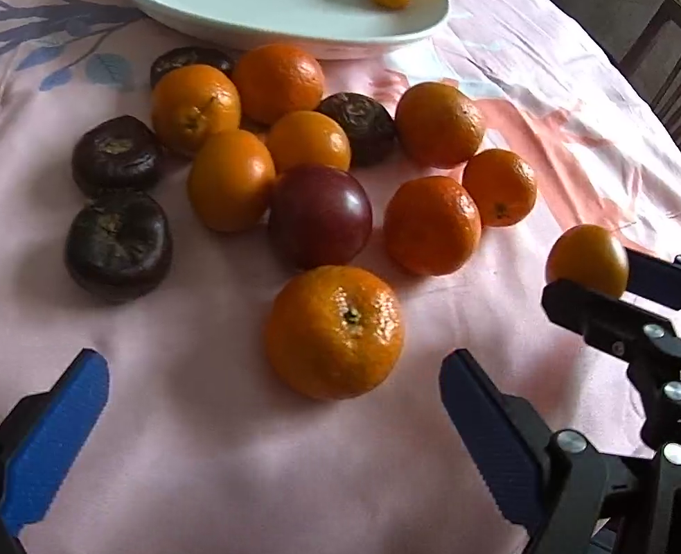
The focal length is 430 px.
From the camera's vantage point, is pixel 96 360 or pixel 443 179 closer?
pixel 96 360

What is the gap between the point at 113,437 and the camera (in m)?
0.116

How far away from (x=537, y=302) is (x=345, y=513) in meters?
0.129

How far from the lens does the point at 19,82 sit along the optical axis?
6.69 inches

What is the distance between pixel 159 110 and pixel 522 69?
29.0 cm

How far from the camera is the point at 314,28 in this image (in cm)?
24.4

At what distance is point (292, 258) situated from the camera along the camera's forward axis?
5.73 inches

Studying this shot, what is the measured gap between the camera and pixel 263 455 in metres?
0.128

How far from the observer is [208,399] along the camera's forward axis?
132 mm

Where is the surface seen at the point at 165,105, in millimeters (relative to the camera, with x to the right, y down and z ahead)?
(-70, -69, 152)

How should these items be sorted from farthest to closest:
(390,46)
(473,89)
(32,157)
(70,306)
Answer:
(473,89), (390,46), (32,157), (70,306)

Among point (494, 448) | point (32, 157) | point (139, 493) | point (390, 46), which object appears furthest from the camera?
point (390, 46)

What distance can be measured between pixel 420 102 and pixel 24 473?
7.78 inches

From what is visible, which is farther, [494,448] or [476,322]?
[476,322]

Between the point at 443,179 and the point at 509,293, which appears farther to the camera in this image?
the point at 509,293

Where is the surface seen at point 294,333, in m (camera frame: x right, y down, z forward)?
(-0.014, 0.017, 0.126)

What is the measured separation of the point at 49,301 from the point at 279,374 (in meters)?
0.090

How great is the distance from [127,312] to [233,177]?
0.063m

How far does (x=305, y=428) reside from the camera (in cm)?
13.6

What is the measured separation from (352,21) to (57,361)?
0.274m

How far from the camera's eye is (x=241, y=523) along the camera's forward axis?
0.377 ft

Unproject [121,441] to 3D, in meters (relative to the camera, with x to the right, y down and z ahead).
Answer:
(-0.067, 0.055, 0.117)

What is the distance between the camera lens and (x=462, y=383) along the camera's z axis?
0.107 metres
